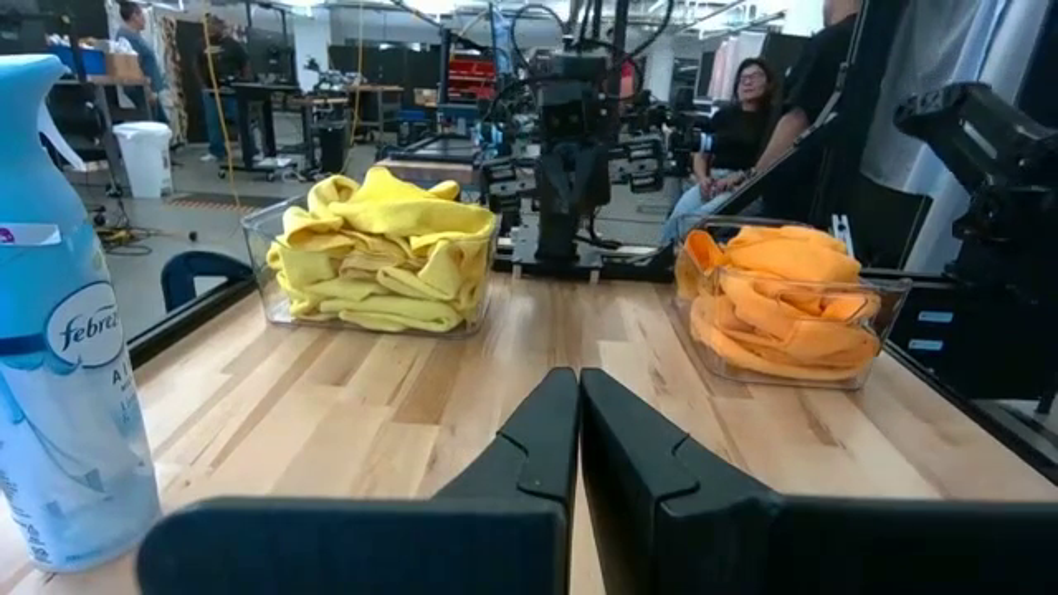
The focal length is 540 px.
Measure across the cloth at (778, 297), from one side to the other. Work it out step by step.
Real size ≈ 14.7 cm
Opposite edges: (778, 228), (778, 376)
Size in the image = 376 − 228 = 148 px
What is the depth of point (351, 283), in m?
0.545
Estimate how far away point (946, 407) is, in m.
0.474
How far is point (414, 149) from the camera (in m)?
2.146
